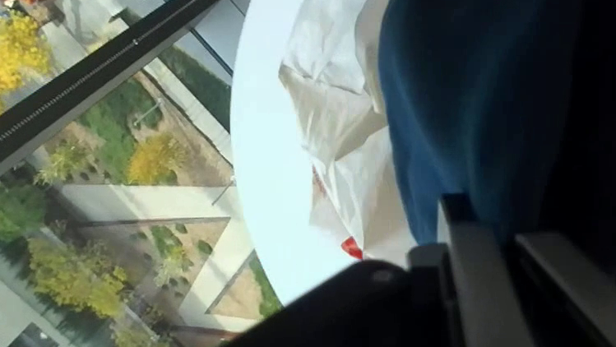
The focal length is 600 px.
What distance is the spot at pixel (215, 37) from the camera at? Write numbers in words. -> one hundred sixty-five centimetres
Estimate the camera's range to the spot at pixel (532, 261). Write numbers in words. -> thirteen centimetres
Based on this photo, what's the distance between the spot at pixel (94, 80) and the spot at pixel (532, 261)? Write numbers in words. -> one hundred twenty centimetres
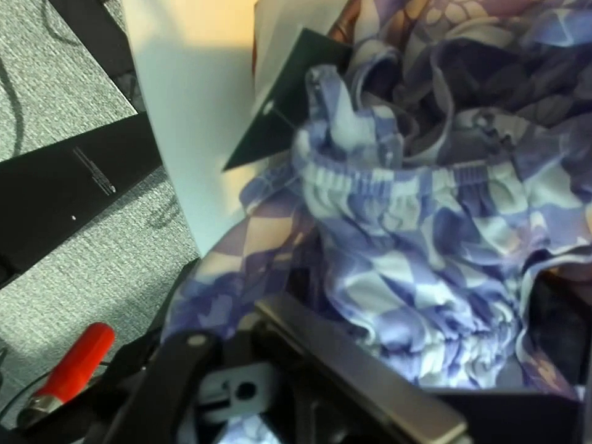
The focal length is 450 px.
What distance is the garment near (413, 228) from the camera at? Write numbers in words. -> twelve centimetres
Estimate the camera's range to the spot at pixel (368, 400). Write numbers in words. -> eight centimetres
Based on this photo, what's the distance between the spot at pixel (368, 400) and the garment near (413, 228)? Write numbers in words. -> five centimetres
